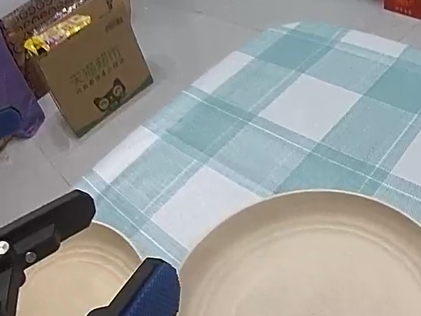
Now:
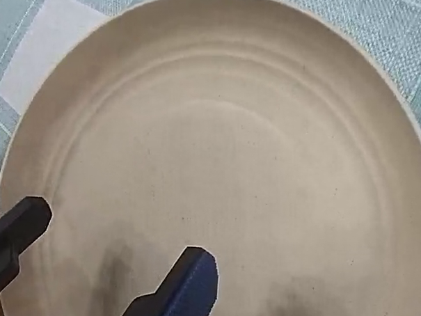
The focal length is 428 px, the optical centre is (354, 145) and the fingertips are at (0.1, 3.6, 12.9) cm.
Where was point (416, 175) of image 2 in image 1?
out of view
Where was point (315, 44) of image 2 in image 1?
[400, 226]
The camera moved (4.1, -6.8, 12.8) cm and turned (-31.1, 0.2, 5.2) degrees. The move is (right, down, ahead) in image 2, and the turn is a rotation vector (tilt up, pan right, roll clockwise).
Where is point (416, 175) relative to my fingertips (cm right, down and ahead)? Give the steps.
Match in image 1: out of view, so can't triangulate
Estimated depth ≈ 13.3 cm
Right of the camera = (x − centre x) × depth / focal length = (416 − 354) × 13.3 / 428 = 1.9 cm
Down from the camera = (y − centre y) × depth / focal length = (175 − 145) × 13.3 / 428 = 0.9 cm
Offset = (right, down, depth) − fingertips = (1.9, 0.9, 13.3) − (0.1, 3.6, 12.9) = (1.8, -2.7, 0.4) cm
Is that point where the fingertips would close? no
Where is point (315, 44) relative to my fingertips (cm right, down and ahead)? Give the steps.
Match in image 1: (400, 226)
Lens distortion: small
With the camera's turn undone = (400, 226) rotated by (31.1, -0.2, -5.2) degrees = (397, -19)
Disparity in x = 397 − 315 = 82 px
Pixels from centre = 397 − 354 = 43 px
Depth = (focal length × move right − pixels from centre × move ahead) / disparity = (428 × 4.1 − 43 × 12.8) / 82 = (1754.8 − 550.4) / 82 = 1204.4 / 82 = 14.7 cm
Right of the camera = (x − centre x) × depth / focal length = (315 − 354) × 14.7 / 428 = -1.3 cm
Down from the camera = (y − centre y) × depth / focal length = (44 − 145) × 14.7 / 428 = -3.5 cm
Offset = (right, down, depth) − fingertips = (-1.3, -3.5, 14.7) − (0.1, 3.6, 12.9) = (-1.4, -7.1, 1.8) cm
Is that point where the fingertips would close? no
